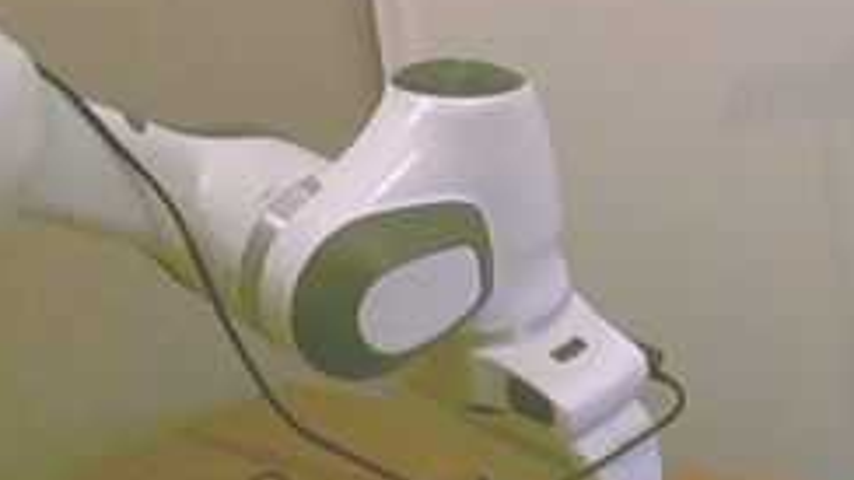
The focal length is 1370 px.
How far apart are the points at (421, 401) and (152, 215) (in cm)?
21.6
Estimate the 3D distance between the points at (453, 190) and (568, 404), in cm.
12.5
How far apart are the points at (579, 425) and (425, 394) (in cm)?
14.8
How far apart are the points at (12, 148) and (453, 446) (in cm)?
38.1
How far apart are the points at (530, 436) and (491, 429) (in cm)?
3.1
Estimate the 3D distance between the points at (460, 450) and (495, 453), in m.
0.035
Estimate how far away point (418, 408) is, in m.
0.831
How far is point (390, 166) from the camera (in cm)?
65.4
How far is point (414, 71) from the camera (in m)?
0.690
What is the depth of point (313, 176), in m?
0.676
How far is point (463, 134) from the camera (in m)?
0.663
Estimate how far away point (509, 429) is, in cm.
76.9
